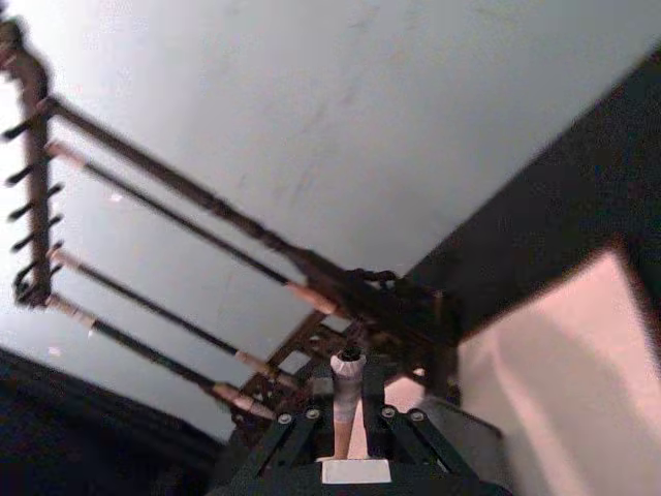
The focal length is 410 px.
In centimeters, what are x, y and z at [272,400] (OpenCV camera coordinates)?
(-5.9, 16.1, 43.0)

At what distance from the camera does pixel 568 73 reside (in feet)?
1.01

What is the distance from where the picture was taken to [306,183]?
0.44m

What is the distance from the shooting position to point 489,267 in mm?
329

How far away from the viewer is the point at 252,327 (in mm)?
661

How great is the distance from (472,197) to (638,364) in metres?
0.25

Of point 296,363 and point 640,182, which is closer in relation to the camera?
point 640,182

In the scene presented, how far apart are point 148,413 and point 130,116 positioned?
831mm

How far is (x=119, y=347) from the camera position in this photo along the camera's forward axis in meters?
0.84

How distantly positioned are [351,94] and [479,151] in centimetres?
12.7

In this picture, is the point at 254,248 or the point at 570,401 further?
the point at 254,248

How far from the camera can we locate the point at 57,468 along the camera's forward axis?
2.958 ft

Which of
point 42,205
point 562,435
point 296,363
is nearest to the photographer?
point 562,435

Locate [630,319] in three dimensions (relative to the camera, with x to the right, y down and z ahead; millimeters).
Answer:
(141, 33, 187)

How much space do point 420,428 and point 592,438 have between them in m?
0.10

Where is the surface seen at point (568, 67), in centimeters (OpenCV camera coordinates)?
(18.3, -13.8, 30.6)

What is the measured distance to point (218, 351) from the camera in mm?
745

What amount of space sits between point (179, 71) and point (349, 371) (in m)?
0.36

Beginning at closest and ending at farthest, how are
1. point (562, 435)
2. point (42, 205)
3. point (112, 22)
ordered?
point (562, 435)
point (42, 205)
point (112, 22)

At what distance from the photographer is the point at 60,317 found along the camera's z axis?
81.2 cm

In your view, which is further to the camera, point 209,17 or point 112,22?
point 112,22

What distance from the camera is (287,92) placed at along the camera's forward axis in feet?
1.24

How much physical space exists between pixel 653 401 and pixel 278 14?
35.2 cm
